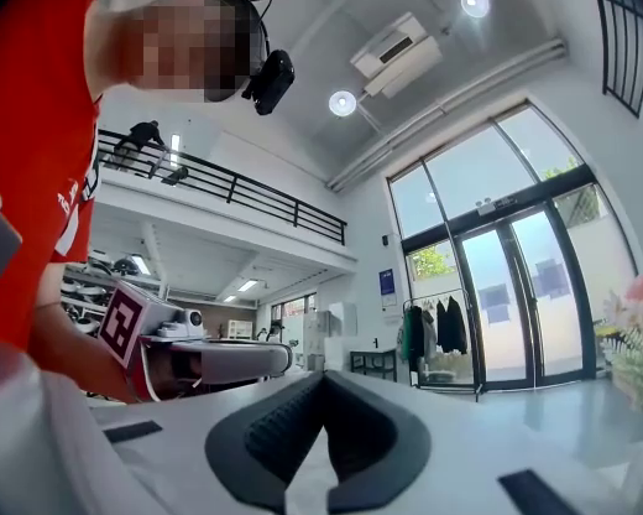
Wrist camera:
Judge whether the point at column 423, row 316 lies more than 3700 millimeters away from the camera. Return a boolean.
false
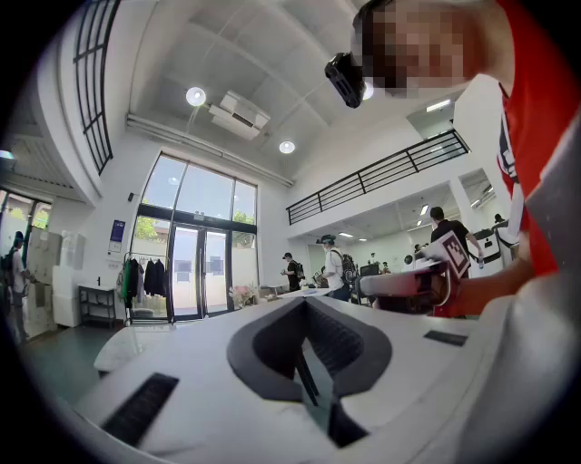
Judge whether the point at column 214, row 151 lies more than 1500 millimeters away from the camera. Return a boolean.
true
